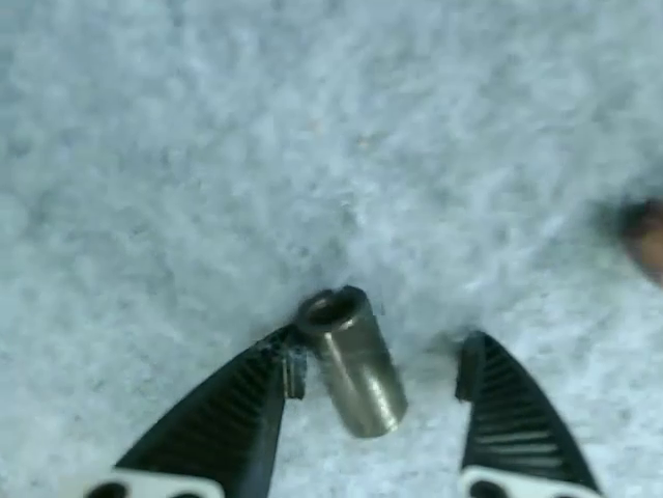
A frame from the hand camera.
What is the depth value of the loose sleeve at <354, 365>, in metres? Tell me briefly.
The z-distance from the camera to the loose sleeve at <354, 365> is 0.103 metres.
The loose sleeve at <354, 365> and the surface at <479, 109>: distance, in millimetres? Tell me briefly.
Going straight from the loose sleeve at <354, 365> to the surface at <479, 109> covers 60 millimetres.
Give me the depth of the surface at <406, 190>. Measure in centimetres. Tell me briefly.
The surface at <406, 190> has a depth from the camera of 10.1 centimetres.
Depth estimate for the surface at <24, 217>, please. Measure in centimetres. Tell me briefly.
In this image, the depth of the surface at <24, 217> is roughly 10.9 centimetres.
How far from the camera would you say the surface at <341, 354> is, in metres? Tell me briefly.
The surface at <341, 354> is at a depth of 0.102 metres.
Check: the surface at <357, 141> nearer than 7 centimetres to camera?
no
